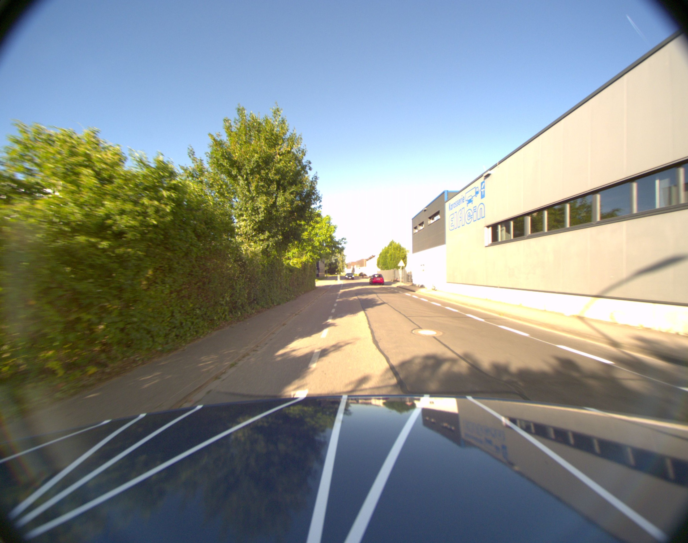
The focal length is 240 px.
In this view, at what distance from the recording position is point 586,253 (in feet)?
26.3

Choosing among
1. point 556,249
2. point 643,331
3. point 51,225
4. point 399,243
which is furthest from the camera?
point 399,243

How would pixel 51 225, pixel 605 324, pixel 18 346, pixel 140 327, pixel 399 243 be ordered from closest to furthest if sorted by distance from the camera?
pixel 18 346 → pixel 51 225 → pixel 140 327 → pixel 605 324 → pixel 399 243

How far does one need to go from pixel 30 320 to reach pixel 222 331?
14.4 ft

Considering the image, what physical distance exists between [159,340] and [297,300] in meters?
10.6

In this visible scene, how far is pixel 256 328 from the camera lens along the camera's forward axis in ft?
25.0

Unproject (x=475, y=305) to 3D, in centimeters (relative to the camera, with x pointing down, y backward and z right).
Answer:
(172, -1313, 708)

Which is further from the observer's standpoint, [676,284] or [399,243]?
[399,243]

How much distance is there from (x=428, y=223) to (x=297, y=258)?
13269mm

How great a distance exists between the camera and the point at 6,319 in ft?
9.02

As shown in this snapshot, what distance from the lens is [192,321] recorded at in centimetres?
590

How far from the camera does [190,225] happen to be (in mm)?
5450

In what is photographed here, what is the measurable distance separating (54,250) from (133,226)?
39.5 inches

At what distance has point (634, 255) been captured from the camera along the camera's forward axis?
666cm

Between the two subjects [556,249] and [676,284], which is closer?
[676,284]

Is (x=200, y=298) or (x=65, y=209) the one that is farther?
(x=200, y=298)

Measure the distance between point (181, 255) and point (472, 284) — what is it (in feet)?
50.7

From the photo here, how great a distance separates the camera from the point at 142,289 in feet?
14.8

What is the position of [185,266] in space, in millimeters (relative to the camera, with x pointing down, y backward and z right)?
(-175, -5451, -3602)

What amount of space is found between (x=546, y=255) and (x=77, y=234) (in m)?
13.4

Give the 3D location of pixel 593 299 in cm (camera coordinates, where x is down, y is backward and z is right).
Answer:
(81, -781, 801)

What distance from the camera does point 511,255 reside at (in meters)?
11.6

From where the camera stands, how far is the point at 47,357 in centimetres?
316
